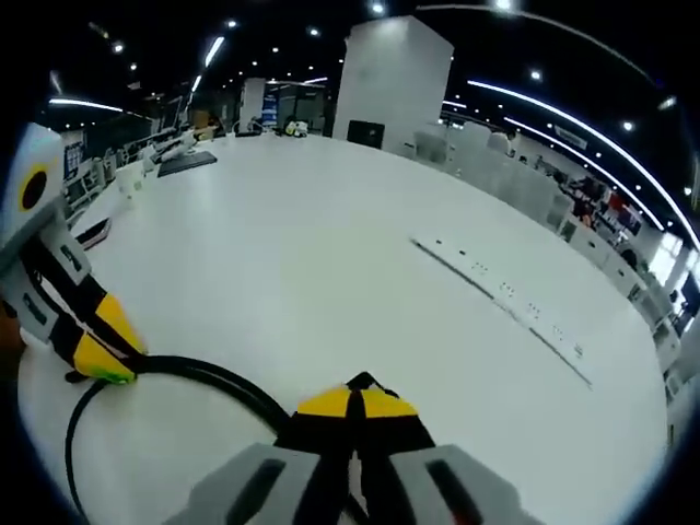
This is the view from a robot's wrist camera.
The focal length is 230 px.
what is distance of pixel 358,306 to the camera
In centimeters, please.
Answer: 18.4 centimeters
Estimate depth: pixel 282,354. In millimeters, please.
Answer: 140 millimeters
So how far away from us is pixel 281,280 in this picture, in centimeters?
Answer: 19.5 centimeters
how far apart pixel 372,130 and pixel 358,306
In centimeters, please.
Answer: 264.5 centimeters
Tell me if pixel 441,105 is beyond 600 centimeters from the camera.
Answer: no
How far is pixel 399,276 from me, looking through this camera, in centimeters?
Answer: 22.3 centimeters
